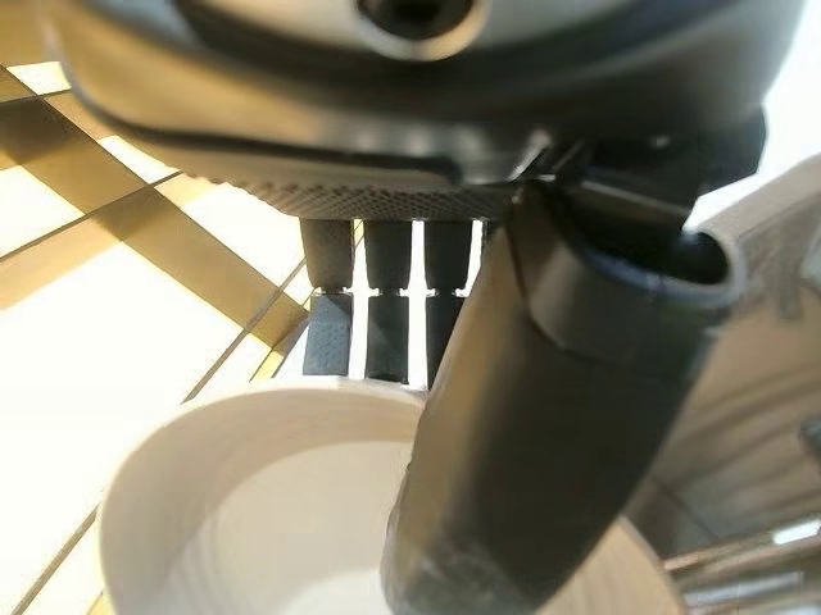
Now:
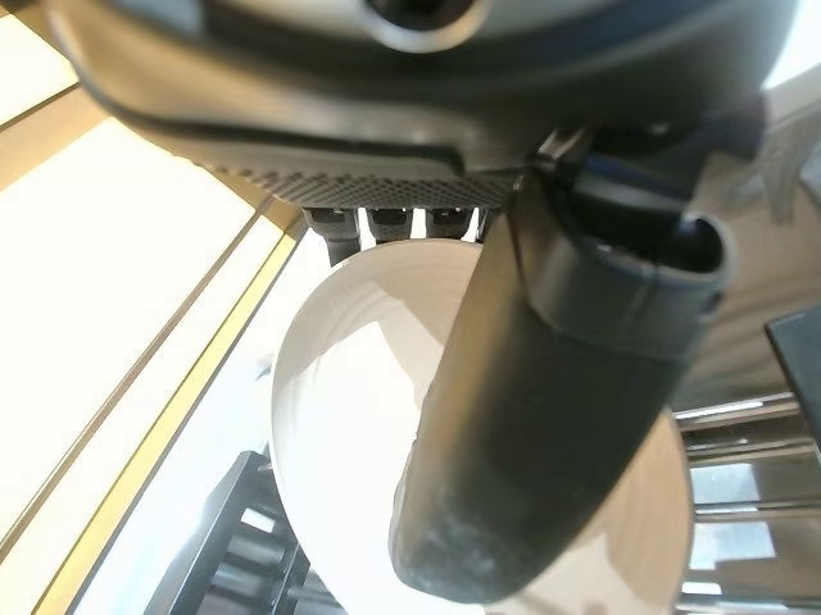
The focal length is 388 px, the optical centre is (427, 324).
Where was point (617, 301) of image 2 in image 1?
on the gripper
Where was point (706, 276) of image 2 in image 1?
on the gripper
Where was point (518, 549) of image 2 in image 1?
on the gripper
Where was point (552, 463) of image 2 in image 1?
on the gripper
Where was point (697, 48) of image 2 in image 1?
on the gripper
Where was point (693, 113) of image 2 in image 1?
on the gripper
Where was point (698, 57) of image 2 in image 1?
on the gripper
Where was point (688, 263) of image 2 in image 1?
on the gripper
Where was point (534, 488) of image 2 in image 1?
on the gripper
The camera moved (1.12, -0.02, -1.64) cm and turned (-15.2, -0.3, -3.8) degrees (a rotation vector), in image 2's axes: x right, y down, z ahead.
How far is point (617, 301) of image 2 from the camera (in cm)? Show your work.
Match in image 1: it moves with the camera, so can't triangulate
Estimated depth ≈ 4.8 cm
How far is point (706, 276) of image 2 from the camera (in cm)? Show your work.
Match in image 1: it moves with the camera, so can't triangulate
Estimated depth ≈ 4.1 cm
